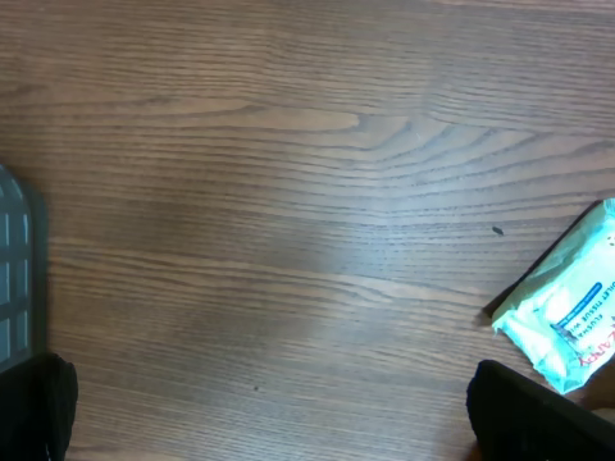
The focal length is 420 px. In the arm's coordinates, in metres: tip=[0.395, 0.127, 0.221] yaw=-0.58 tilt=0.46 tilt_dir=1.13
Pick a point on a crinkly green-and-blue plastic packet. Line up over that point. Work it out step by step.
Crinkly green-and-blue plastic packet: at (597, 286)
Where the gripper would land: (286, 275)
Gap right in the image ≈ 0.213 m
Gap up in the image ≈ -0.002 m
Image right, in the arm's axes = (cos(yaw), sin(yaw)) = (cos(-0.58), sin(-0.58)) = (0.836, -0.548)
Image up, in the arm's axes = (-sin(yaw), cos(yaw)) = (0.548, 0.836)
Move = gap right × image right + gap up × image up = 0.213 × (0.836, -0.548) + (-0.002) × (0.548, 0.836) = (0.177, -0.118) m
Target = tip + move = (0.395, 0.127) + (0.177, -0.118) = (0.572, 0.009) m
Length of the move = √(0.177² + (-0.118)²) = 0.213 m
Lined up already (within 0.02 m)? 0.213 ≥ 0.02, so no
